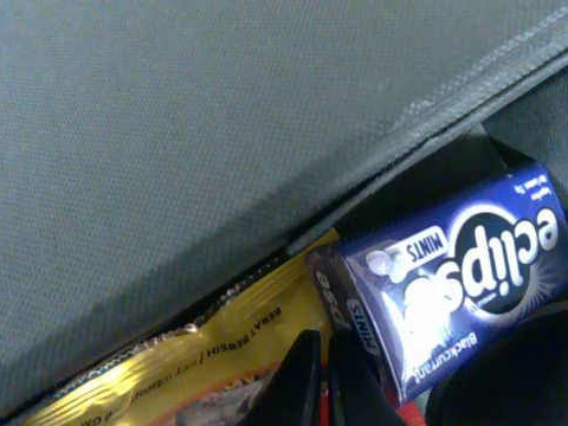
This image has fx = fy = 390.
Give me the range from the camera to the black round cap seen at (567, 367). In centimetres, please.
8.6 centimetres.

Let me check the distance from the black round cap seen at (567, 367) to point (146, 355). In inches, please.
roughly 4.1 inches

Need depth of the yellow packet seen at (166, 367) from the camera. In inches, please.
About 4.0 inches from the camera.

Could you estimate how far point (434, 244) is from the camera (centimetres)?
Around 8.9 centimetres.

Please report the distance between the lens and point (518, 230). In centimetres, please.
Roughly 9.1 centimetres from the viewpoint.

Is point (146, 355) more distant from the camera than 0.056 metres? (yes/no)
Yes.

